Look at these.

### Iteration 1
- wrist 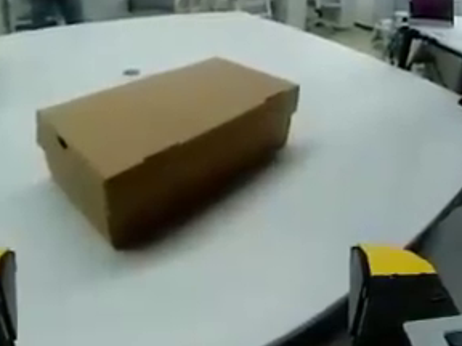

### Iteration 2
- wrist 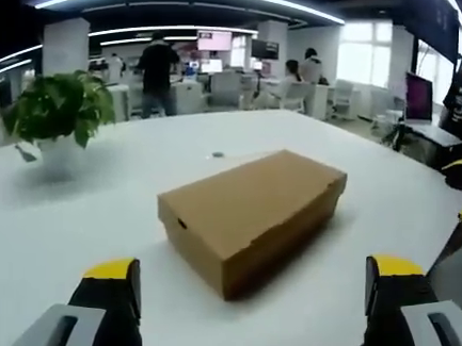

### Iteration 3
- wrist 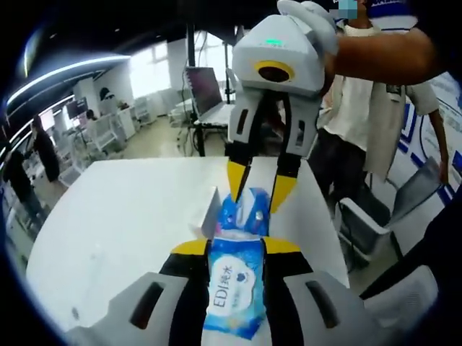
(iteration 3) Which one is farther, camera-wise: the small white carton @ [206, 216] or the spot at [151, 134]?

The spot at [151, 134].

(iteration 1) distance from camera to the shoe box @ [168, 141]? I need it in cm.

Approx. 30.7 centimetres.

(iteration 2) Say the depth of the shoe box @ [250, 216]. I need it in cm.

Approx. 28.1 centimetres.

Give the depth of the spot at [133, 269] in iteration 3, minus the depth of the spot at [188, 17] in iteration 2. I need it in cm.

-498.2 centimetres.

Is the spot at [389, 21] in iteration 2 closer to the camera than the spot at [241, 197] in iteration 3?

No.

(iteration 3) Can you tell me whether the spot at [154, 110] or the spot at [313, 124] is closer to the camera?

The spot at [313, 124].

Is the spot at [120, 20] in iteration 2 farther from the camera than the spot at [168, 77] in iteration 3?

Yes.

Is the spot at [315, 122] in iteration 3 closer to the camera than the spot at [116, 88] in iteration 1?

Yes.

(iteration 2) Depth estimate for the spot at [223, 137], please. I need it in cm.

Approx. 84.4 centimetres.

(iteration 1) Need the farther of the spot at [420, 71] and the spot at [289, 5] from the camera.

The spot at [289, 5].

